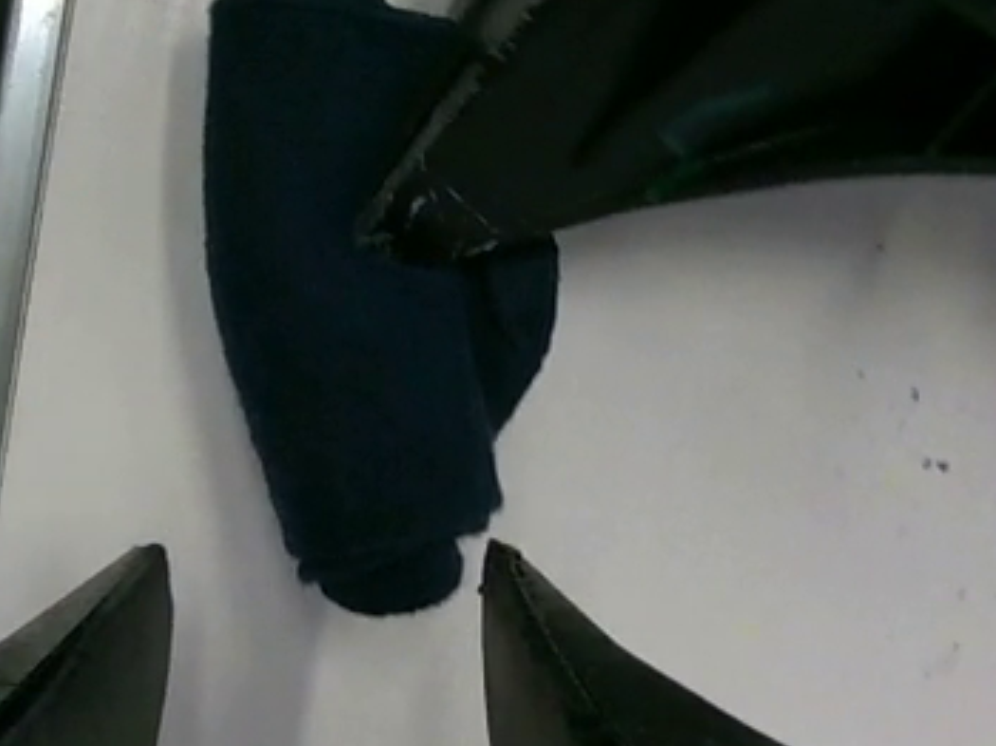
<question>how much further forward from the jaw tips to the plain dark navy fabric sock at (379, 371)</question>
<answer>42 millimeters</answer>
